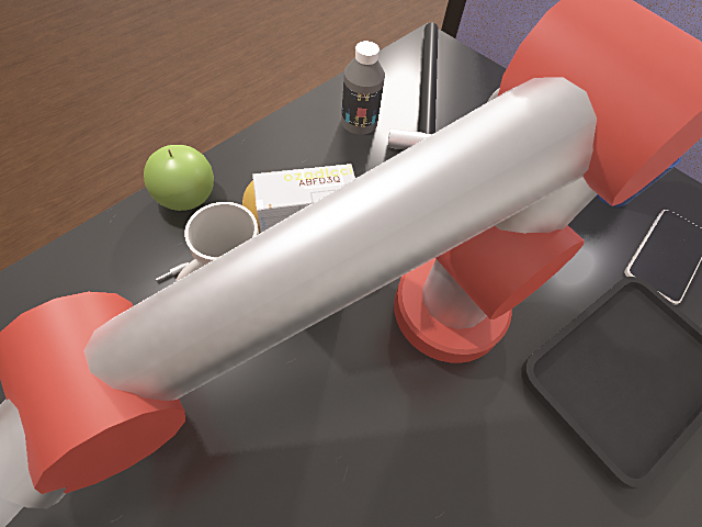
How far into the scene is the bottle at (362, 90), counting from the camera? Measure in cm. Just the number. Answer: 58.6
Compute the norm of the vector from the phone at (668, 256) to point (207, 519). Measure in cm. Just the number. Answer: 61.2
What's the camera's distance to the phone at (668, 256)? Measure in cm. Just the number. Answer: 56.5
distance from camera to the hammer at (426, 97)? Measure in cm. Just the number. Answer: 66.9
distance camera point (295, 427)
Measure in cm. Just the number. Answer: 43.4
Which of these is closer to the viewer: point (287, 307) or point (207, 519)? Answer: point (287, 307)
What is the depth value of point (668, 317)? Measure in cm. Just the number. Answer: 52.4
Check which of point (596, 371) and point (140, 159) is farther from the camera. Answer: point (140, 159)
